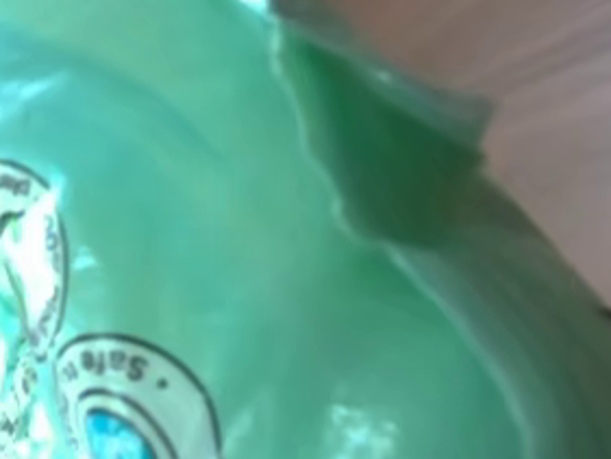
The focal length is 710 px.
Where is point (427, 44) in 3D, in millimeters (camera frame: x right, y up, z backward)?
(68, 108, -445)

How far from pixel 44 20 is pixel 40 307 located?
34 millimetres

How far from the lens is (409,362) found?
0.07m

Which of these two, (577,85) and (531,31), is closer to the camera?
(577,85)

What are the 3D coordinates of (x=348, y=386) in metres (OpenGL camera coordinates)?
(0.004, -0.014, -0.066)

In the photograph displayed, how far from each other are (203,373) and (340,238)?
0.74 inches

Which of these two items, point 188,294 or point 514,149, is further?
point 514,149

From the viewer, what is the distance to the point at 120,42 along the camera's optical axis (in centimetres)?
7.8

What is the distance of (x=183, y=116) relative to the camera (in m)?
0.07

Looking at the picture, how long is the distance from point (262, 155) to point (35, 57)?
28 mm

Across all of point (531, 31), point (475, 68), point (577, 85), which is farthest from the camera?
point (475, 68)

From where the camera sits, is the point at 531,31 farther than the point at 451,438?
Yes

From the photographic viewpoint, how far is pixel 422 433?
64 millimetres

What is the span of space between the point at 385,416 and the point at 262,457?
1.2cm

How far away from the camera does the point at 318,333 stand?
68mm

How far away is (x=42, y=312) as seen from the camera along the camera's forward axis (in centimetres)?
6.8

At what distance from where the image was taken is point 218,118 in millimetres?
75

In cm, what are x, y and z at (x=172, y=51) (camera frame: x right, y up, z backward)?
(-1.5, 2.0, -7.8)

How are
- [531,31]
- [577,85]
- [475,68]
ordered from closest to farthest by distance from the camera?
[577,85]
[531,31]
[475,68]

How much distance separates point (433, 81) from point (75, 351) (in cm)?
39.6

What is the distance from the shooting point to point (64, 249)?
70 mm

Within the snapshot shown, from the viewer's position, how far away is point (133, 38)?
7.8 cm
